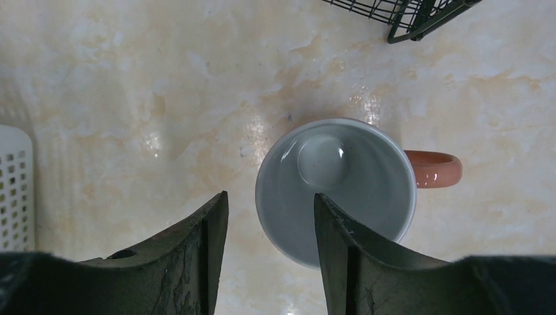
The estimated depth of pixel [416, 245] from the camera is 25.1 centimeters.
The distance between the lens and pixel [308, 119] is 24.0 centimeters.
Pixel [51, 59] has a depth from the camera of 25.4 centimeters.
Seen from the camera, pixel [433, 187] lies at a depth of 16.0 centimeters.
